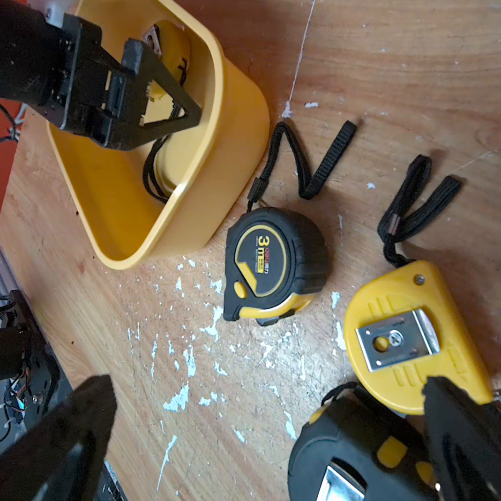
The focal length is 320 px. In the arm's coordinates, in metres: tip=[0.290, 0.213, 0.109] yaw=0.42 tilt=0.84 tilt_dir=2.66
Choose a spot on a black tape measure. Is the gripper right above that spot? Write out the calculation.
Black tape measure: pixel (278, 257)
Spot straight below the gripper: (358, 350)
Error right in the picture ≈ -0.040 m
Error up in the picture ≈ 0.042 m
Picture right, in the arm's axes = (cos(yaw), sin(yaw)) = (cos(0.42), sin(0.42)) = (0.913, 0.408)
Picture up, in the arm's axes = (-sin(yaw), cos(yaw)) = (-0.408, 0.913)
Move = error right · picture right + error up · picture up = -0.040 · (0.913, 0.408) + 0.042 · (-0.408, 0.913) = (-0.054, 0.022) m
Target = tip + move = (0.290, 0.213) + (-0.054, 0.022) = (0.236, 0.235) m
Distance to move = √((-0.054)² + 0.022²) = 0.058 m
Lined up (within 0.02 m)? 0.058 ≥ 0.02, so no
